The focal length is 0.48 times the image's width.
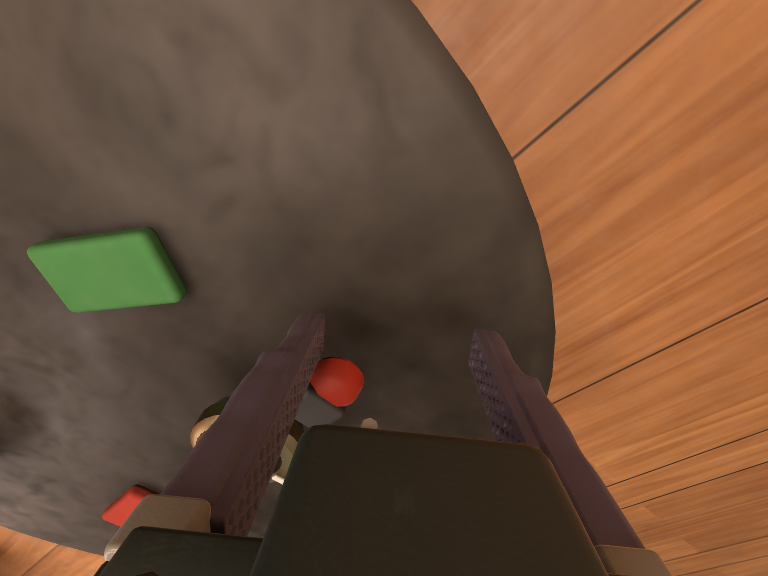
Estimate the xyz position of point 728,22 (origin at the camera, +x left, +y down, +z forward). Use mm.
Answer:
(-426, -328, 475)

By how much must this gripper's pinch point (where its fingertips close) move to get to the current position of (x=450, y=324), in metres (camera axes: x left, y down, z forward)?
(-0.027, -0.004, 0.025)

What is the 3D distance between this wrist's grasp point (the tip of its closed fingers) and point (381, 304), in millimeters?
26

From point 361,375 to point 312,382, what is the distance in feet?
0.067

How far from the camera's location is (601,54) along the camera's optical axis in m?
0.502

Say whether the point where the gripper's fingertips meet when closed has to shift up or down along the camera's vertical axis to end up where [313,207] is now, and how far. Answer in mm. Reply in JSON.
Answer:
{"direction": "up", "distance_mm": 56}

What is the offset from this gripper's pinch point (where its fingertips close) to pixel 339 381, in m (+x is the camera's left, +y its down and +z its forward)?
(0.024, 0.015, -0.014)

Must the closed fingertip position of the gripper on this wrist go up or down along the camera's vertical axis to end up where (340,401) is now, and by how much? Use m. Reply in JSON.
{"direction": "down", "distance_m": 0.025}

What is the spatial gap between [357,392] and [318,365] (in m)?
0.020

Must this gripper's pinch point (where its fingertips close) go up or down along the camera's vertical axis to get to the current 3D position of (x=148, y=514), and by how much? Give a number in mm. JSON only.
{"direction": "down", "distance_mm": 17}

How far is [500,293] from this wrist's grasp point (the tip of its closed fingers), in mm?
54

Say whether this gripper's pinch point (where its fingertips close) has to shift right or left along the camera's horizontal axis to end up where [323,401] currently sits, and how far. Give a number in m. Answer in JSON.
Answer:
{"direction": "left", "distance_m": 0.031}

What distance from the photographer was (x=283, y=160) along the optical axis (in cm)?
15.2

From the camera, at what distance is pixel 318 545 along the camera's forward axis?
1.30 inches

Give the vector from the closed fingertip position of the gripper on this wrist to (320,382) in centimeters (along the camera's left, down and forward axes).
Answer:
(3.1, 1.6, -1.3)

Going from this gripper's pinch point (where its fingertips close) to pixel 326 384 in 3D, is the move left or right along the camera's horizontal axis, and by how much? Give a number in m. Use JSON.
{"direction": "left", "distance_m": 0.029}

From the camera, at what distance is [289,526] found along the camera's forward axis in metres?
0.035

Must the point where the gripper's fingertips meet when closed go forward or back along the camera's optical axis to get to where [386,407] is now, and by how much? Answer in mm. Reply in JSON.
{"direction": "forward", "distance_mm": 64}

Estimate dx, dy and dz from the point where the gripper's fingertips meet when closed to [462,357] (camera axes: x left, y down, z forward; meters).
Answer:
(-0.036, 0.015, 0.037)

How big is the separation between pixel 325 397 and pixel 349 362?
0.017 meters
